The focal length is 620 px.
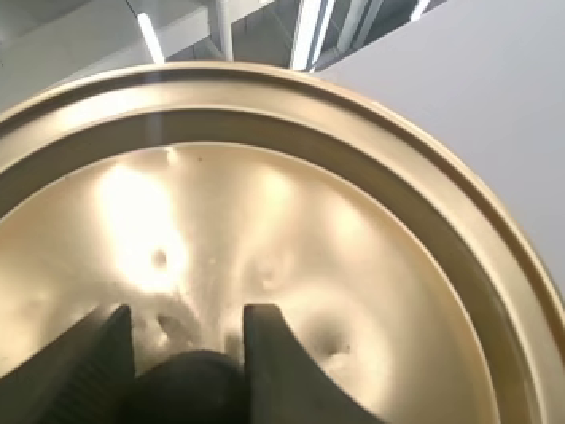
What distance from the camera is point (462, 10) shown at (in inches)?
17.61

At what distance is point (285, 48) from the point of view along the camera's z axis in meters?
4.170

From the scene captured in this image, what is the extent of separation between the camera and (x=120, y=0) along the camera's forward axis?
2.794m

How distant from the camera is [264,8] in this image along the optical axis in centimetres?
403.6

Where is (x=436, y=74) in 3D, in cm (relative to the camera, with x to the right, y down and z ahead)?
(10.9, -9.8, 43.8)

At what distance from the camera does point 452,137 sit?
43.1 centimetres

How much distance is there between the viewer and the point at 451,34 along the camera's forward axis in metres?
0.443

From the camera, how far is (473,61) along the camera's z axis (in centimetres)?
44.1

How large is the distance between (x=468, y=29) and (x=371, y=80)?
3.21 inches

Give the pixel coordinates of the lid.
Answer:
(214, 196)

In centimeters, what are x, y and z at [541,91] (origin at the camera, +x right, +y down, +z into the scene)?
(18.2, -8.5, 44.0)

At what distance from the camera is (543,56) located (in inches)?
17.46
